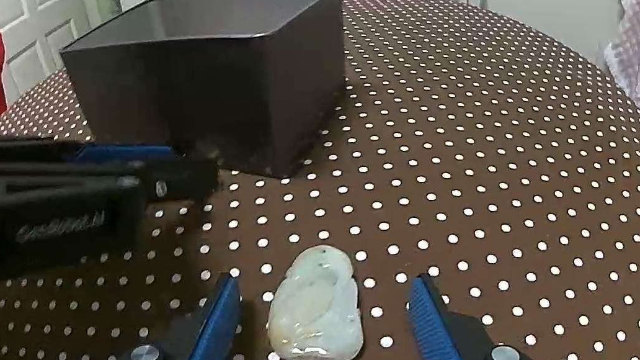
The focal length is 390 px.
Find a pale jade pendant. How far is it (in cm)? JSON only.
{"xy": [317, 316], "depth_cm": 11.3}
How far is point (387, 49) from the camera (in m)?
0.285
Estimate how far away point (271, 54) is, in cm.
13.6
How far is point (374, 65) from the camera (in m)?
0.263
